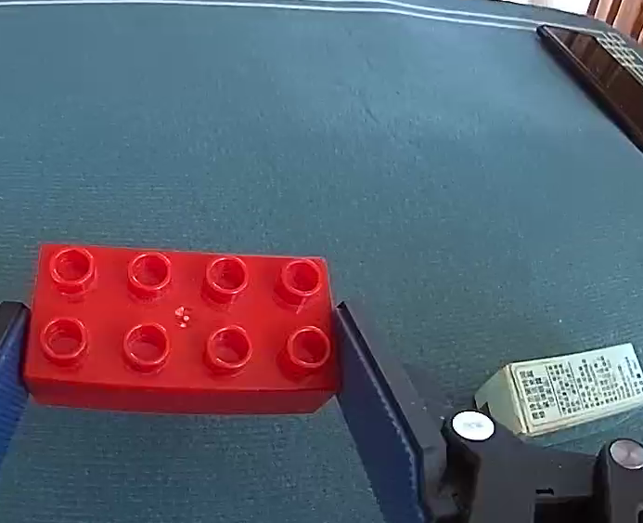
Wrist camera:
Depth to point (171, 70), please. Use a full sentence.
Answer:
Seen from the camera, point (171, 70) lies at a depth of 10.7 inches.
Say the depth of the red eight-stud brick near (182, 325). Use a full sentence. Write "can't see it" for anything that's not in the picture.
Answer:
The red eight-stud brick near (182, 325) appears at a camera distance of 4.2 inches.
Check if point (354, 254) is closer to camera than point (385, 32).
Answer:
Yes.
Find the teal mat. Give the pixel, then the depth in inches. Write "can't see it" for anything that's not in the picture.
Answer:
(94, 122), 9.2 inches
